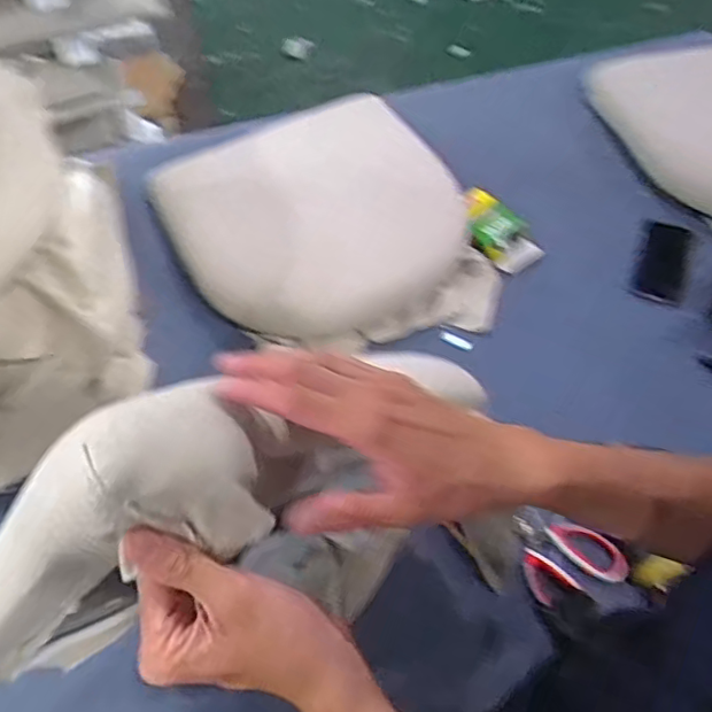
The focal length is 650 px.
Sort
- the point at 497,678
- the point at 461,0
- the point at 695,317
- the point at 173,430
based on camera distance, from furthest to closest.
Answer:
the point at 461,0, the point at 695,317, the point at 497,678, the point at 173,430

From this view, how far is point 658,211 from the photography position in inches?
41.14

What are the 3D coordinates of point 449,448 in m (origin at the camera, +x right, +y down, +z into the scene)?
(0.051, 0.051, 0.354)

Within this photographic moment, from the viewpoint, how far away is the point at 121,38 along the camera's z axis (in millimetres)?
1511

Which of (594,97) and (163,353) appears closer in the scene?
(163,353)

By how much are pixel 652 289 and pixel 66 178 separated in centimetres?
86.1

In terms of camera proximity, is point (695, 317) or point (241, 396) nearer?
point (241, 396)

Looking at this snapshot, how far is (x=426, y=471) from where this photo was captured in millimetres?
350

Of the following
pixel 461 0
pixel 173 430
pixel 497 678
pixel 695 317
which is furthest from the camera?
pixel 461 0

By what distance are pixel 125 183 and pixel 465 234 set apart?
587mm

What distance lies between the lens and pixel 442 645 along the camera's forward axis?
2.432ft

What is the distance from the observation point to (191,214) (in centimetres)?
103.2

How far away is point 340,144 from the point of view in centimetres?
103.6

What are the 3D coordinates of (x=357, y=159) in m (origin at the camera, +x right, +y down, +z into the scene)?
(0.003, -0.315, 1.038)

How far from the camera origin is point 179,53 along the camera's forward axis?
2593 mm

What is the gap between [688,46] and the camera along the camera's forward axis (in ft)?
3.781

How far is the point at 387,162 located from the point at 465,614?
0.687 m

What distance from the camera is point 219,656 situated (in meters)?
0.317

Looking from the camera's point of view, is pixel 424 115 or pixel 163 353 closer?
pixel 163 353

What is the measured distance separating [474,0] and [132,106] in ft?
4.672

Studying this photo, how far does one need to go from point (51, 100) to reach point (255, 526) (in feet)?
5.171

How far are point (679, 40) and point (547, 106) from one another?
26.0cm

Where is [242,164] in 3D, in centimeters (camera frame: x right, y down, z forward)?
(-18.2, -30.8, 104.4)
